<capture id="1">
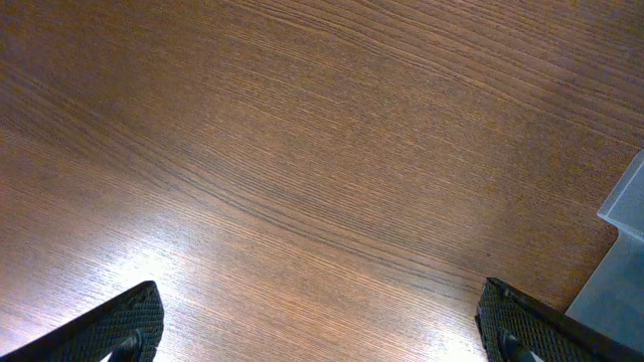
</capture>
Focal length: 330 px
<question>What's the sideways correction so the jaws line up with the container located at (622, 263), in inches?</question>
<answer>Right: 9.5 inches</answer>
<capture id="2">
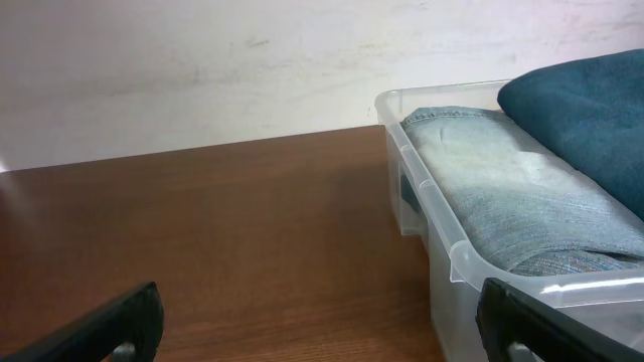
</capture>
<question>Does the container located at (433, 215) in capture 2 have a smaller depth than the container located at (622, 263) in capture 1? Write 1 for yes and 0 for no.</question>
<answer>1</answer>
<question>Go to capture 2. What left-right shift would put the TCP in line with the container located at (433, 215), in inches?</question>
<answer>Right: 2.5 inches</answer>
